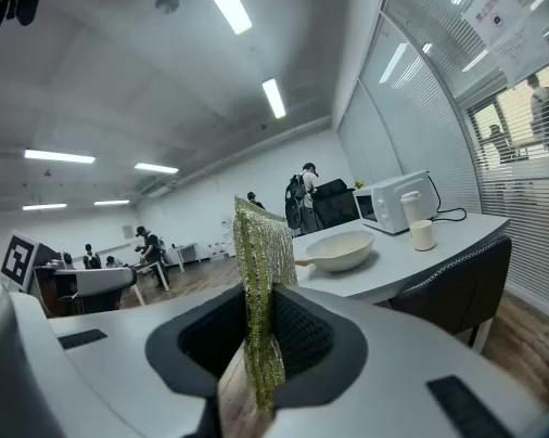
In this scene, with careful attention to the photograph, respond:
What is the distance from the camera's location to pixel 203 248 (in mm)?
5012

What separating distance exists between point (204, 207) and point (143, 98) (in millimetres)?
3476

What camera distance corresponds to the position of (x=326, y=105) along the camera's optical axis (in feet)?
11.874

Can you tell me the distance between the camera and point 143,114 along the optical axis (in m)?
2.274

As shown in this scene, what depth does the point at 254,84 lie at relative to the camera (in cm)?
270.2

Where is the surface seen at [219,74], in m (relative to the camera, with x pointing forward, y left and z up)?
(2.204, 0.944, 2.578)

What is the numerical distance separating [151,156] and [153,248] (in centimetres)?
250.1

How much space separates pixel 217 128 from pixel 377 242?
4285mm

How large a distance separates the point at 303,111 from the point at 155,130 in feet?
11.907

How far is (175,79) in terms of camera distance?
1.936 meters

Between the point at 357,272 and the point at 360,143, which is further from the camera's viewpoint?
the point at 360,143

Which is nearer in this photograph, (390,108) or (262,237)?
(262,237)

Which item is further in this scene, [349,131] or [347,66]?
[349,131]

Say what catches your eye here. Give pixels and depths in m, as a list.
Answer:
- scrubber (263, 294): 0.097 m
- pan (339, 248): 0.823 m

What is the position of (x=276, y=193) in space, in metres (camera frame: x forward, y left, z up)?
(4.525, -0.051, 0.704)

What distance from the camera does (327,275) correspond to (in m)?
0.648

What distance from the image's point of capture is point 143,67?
4.726ft

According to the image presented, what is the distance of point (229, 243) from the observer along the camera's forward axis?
489.4 centimetres
